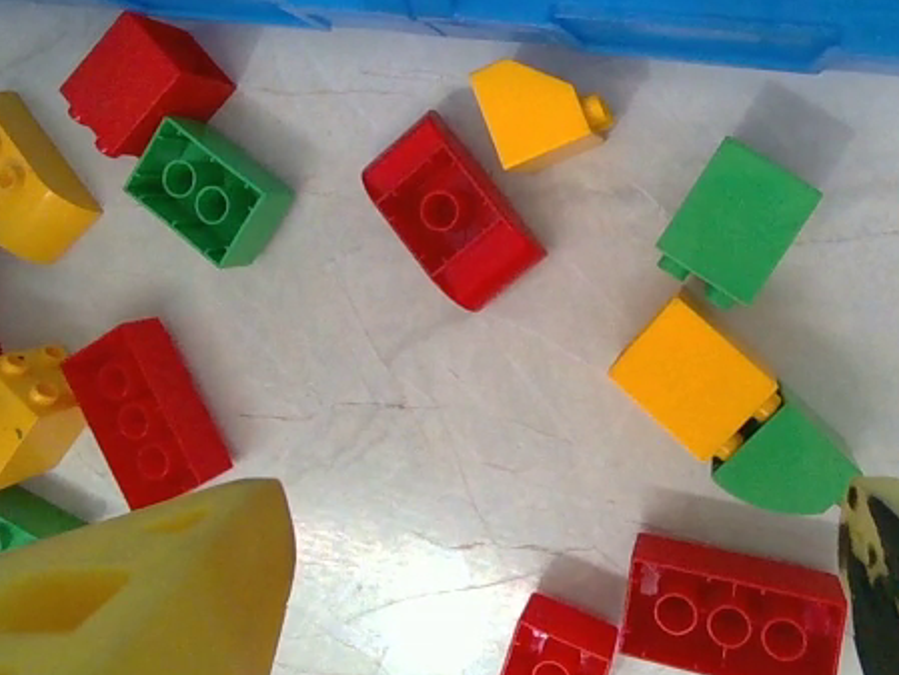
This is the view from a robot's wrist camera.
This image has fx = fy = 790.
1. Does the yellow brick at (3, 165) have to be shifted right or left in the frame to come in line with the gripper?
right
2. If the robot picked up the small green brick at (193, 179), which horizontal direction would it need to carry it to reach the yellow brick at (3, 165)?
left
